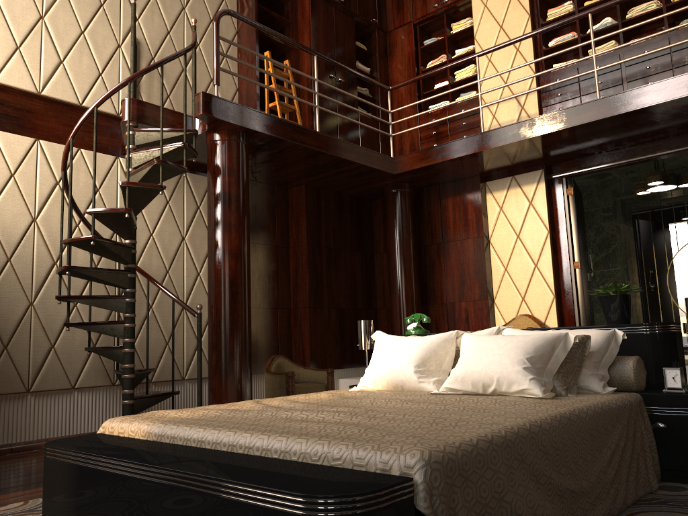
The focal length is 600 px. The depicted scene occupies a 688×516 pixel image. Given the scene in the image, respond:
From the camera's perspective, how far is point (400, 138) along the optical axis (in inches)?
263

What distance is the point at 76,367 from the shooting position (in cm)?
424

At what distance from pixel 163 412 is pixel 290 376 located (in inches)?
95.9

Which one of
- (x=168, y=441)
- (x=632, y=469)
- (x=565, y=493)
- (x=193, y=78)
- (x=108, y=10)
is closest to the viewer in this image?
(x=565, y=493)

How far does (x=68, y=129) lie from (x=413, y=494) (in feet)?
13.8

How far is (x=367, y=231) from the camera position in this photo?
6555mm

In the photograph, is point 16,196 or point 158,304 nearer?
point 16,196

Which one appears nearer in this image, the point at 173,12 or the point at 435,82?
the point at 173,12

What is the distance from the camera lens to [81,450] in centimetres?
181

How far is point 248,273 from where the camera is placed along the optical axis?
434 cm

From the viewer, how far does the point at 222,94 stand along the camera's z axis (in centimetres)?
557

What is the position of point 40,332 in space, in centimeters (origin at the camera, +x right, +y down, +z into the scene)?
(-208, 51, 409)

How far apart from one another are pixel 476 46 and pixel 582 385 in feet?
14.7

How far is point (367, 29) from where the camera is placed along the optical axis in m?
6.79

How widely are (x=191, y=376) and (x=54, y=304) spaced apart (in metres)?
1.26

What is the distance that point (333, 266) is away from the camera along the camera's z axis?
6.07 metres

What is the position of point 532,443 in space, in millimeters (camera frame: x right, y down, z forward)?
(521, 512, 1647)

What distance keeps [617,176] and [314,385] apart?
4038 millimetres

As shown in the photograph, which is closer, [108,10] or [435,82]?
[108,10]

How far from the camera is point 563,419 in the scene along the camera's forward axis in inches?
73.0

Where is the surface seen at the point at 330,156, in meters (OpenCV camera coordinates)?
(-0.11, -0.86, 5.08)

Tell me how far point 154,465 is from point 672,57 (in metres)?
5.12

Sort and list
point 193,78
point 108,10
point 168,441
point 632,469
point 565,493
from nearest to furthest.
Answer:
1. point 565,493
2. point 168,441
3. point 632,469
4. point 193,78
5. point 108,10
